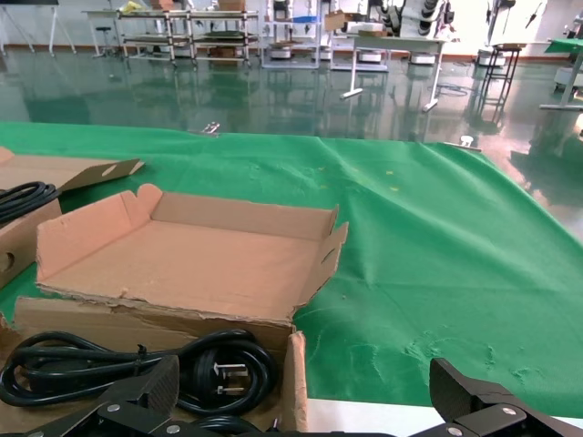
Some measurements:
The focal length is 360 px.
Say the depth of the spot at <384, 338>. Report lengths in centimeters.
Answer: 30.5 centimeters
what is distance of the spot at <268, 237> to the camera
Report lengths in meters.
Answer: 0.430 meters
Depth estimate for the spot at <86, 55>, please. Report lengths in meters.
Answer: 5.248 meters
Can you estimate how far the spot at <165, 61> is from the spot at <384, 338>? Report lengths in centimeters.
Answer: 558.7 centimeters
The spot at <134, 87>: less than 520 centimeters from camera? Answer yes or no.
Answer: yes
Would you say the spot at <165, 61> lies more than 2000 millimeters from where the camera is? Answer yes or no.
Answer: yes
